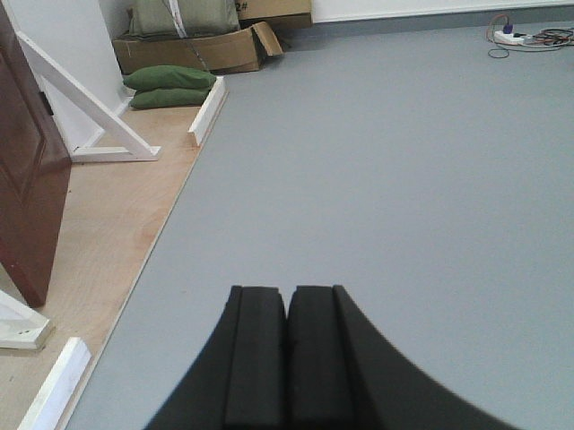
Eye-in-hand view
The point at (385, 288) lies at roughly 1.29 metres from the camera.
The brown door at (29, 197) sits 1.44 metres from the camera.
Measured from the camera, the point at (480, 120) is 2.03 metres away.
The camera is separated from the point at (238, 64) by 2.79 metres.
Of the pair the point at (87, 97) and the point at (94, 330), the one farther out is the point at (87, 97).
